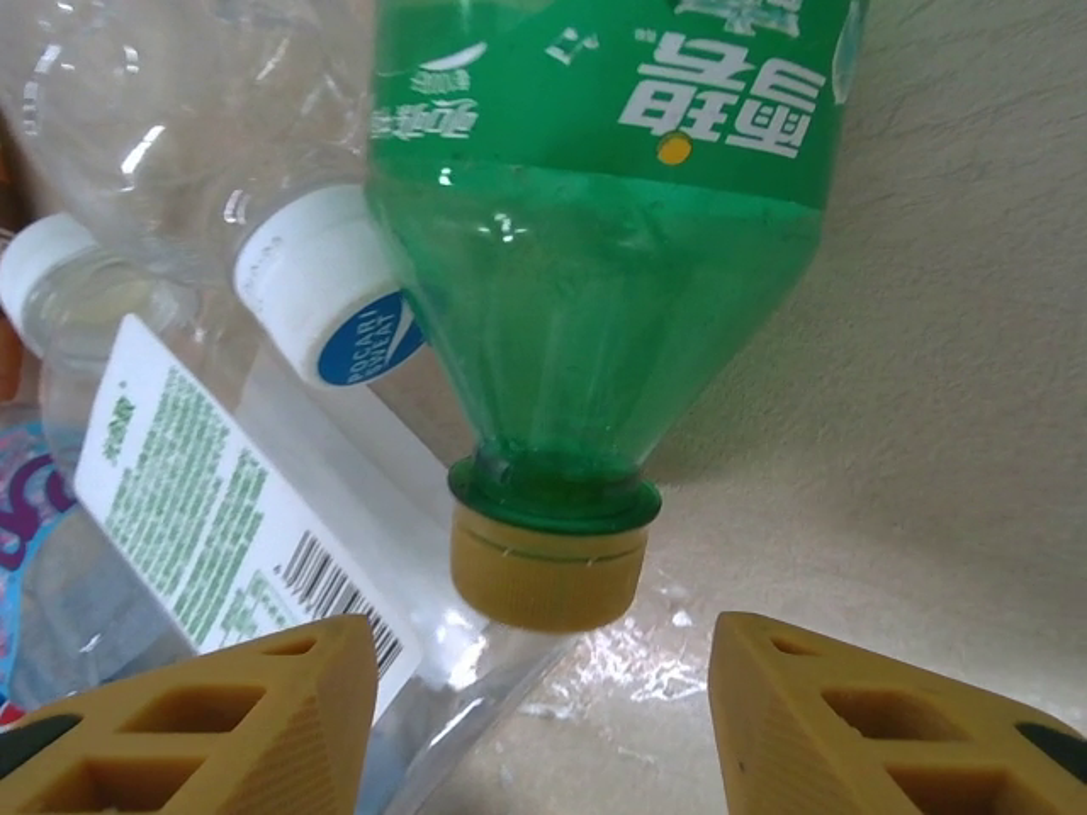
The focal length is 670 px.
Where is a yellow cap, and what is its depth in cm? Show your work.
Pixel: (537, 581)
Opposite edges: (451, 562), (635, 586)
Apparent size = sqrt((635 - 451)^2 + (586 - 562)^2) = 186 px
Real size ≈ 2.7 cm
Distance = focal length * real size / apparent size = 670 * 2.7 / 186 = 9.7 cm
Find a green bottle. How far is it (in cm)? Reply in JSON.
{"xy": [602, 174], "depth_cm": 6.6}
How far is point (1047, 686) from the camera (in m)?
0.100
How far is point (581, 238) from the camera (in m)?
0.071
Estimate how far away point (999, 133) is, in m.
0.094
